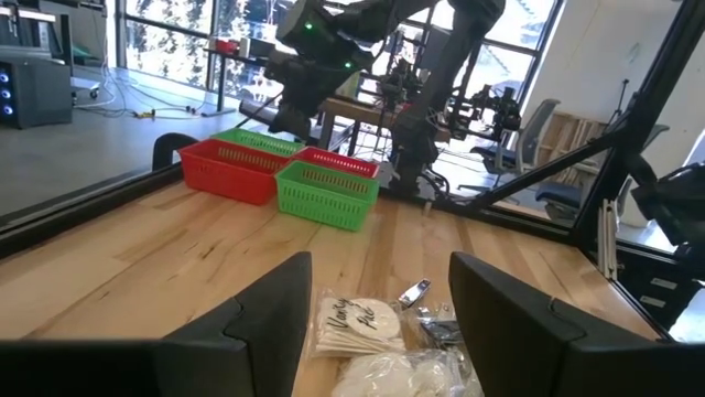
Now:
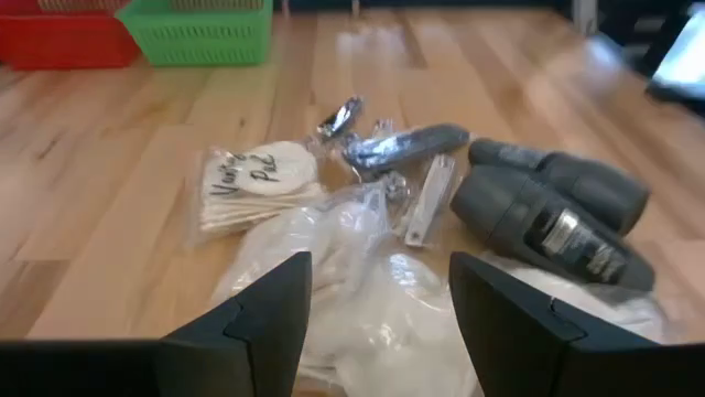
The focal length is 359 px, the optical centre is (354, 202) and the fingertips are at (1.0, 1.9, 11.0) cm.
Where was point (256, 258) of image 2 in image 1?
[359, 381]
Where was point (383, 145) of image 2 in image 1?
[447, 324]
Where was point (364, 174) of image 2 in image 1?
[436, 342]
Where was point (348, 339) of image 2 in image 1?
out of view
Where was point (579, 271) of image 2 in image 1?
out of view
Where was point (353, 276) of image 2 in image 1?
out of view
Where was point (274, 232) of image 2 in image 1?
[374, 366]
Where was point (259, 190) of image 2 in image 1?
[362, 331]
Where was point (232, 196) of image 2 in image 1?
[341, 330]
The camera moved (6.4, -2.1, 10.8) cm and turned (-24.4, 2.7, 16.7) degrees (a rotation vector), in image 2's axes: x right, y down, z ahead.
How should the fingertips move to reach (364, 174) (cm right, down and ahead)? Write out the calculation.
In image 1: (436, 342)
Lens distortion: small
With the camera's turn undone = (436, 342) rotated by (24.4, -2.7, -16.7) degrees = (427, 159)
Disparity in x = 427 − 364 = 63 px
Pixels from centre = 427 − 354 = 73 px
Depth = (focal length × move right − pixels from centre × move ahead) ÷ disparity = (359 × 6.4 − 73 × 10.8) ÷ 63 = (2297.6 − 788.4) ÷ 63 = 1509.2 ÷ 63 = 24.0 cm
Right of the camera = (x − centre x) × depth ÷ focal length = (364 − 354) × 24.0 ÷ 359 = 0.7 cm
Down from the camera = (y − centre y) × depth ÷ focal length = (174 − 202) × 24.0 ÷ 359 = -1.9 cm
Offset = (right, down, depth) − fingertips = (0.7, -1.9, 24.0) − (1.0, 1.9, 11.0) = (-0.3, -3.8, 13.0) cm
Would the fingertips close on that exact spot? no
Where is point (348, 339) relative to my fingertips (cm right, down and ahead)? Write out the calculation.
In image 1: out of view, so can't triangulate
Depth ≈ 15.3 cm
Right of the camera = (x − centre x) × depth ÷ focal length = (348 − 354) × 15.3 ÷ 359 = -0.3 cm
Down from the camera = (y − centre y) × depth ÷ focal length = (339 − 202) × 15.3 ÷ 359 = 5.8 cm
Offset = (right, down, depth) − fingertips = (-0.3, 5.8, 15.3) − (1.0, 1.9, 11.0) = (-1.3, 3.9, 4.3) cm
Would the fingertips close on that exact spot? no
